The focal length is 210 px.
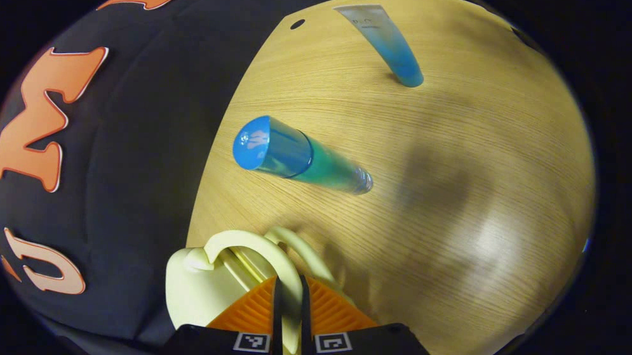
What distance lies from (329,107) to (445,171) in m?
0.210

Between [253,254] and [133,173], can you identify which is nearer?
[253,254]

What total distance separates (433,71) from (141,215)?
718 mm

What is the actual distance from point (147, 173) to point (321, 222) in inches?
17.98

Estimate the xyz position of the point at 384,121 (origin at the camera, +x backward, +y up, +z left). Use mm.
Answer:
(-250, 84, -92)

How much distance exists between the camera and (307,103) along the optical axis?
1.151ft

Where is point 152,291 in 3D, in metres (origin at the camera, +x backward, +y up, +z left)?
(-0.433, -0.456, 0.572)

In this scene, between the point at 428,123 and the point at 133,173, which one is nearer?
the point at 428,123

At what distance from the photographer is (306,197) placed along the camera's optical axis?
29.6cm

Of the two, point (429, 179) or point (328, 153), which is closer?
point (328, 153)

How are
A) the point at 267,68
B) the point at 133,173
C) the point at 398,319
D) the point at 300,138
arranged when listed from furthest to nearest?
the point at 267,68
the point at 133,173
the point at 398,319
the point at 300,138

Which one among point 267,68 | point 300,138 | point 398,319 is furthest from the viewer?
point 267,68

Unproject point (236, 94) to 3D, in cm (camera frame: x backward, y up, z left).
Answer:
(-53.2, 29.1, 22.8)

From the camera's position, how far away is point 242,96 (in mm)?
506

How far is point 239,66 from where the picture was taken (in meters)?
0.503

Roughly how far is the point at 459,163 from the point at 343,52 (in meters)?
0.313

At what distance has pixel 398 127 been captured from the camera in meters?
0.236

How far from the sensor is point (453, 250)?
160 millimetres

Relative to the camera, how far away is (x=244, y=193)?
0.403 m

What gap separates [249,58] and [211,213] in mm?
551

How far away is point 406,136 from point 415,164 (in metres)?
0.042

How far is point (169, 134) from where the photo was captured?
0.412 m

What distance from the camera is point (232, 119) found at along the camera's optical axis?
0.508 meters
